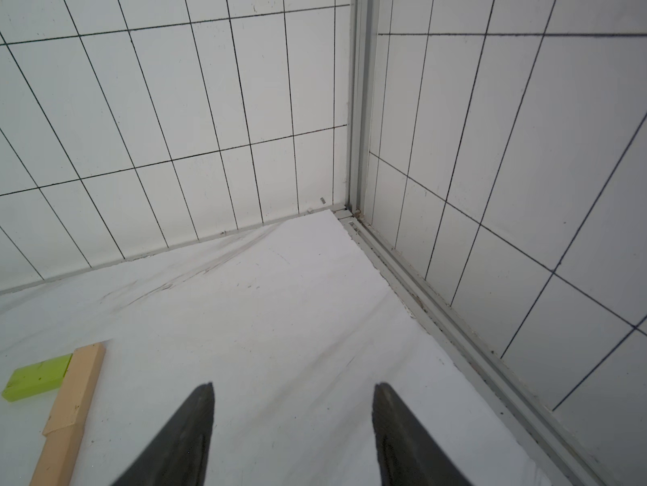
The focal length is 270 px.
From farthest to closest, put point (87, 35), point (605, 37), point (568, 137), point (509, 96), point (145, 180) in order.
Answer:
point (145, 180)
point (87, 35)
point (509, 96)
point (568, 137)
point (605, 37)

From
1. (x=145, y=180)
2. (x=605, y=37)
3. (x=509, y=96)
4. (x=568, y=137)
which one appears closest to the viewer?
(x=605, y=37)

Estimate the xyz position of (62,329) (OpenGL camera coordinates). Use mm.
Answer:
(-354, -109, -329)

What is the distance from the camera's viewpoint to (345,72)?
458 millimetres

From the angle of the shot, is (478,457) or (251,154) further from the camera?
(251,154)

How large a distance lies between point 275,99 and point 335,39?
0.408ft

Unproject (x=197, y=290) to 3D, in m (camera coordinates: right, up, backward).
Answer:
(-0.189, -0.066, -0.384)

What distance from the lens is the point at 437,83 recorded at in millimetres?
346

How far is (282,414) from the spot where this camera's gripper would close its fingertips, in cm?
20.0

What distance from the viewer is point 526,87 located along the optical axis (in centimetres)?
26.1

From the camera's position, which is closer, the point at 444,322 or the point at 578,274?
the point at 578,274

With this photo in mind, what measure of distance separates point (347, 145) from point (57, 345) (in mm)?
530

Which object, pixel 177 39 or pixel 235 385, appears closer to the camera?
pixel 235 385

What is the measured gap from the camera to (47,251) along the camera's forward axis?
1.291 feet

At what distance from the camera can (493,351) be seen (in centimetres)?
35.3

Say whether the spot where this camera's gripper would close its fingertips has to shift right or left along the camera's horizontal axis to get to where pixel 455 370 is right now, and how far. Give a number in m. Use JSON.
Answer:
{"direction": "right", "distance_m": 0.146}

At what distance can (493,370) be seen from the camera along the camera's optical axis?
0.330 metres

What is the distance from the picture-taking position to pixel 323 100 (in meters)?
0.467

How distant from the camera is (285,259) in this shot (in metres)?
0.437

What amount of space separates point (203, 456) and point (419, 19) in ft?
1.450

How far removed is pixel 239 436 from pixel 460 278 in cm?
31.5

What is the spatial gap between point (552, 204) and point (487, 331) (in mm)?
163

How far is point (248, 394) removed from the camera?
275mm

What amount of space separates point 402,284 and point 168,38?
1.521 feet

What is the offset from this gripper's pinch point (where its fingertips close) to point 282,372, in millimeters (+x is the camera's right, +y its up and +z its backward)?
(-36, -81, -198)

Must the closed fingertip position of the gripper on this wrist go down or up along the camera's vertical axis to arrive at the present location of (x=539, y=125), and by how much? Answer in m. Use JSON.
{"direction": "up", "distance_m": 0.145}

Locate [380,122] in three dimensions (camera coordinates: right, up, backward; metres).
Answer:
(0.091, 0.185, -0.464)
